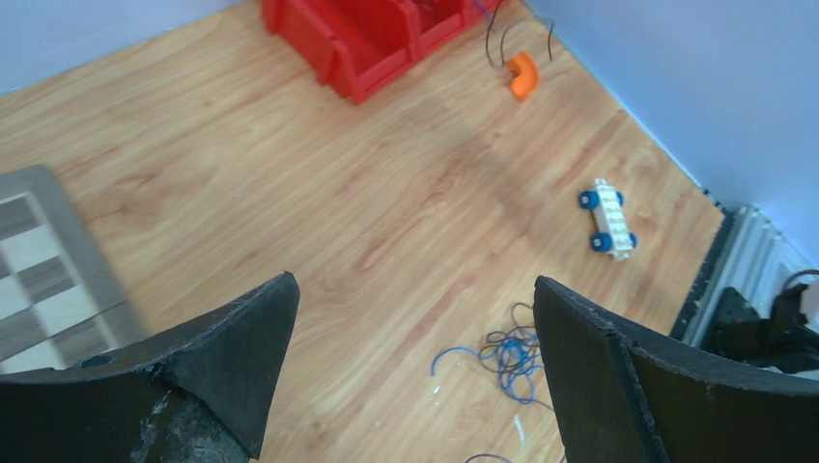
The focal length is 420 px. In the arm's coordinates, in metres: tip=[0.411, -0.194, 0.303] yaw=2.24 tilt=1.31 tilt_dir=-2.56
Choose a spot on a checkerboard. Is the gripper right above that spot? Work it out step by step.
Checkerboard: pixel (67, 313)
Spot straight below the gripper: (320, 366)
Error right in the picture ≈ -0.204 m
Error up in the picture ≈ 0.027 m
Picture right, in the arm's axes = (cos(yaw), sin(yaw)) = (cos(2.24), sin(2.24)) = (-0.620, 0.784)
Picture up, in the arm's axes = (-sin(yaw), cos(yaw)) = (-0.784, -0.620)
Move = error right × picture right + error up × picture up = -0.204 × (-0.620, 0.784) + 0.027 × (-0.784, -0.620) = (0.105, -0.177) m
New position = tip + move = (0.411, -0.194) + (0.105, -0.177) = (0.516, -0.371) m
Length of the move = √(0.105² + (-0.177)²) = 0.206 m
Lined up (within 0.02 m)? 0.206 ≥ 0.02, so no
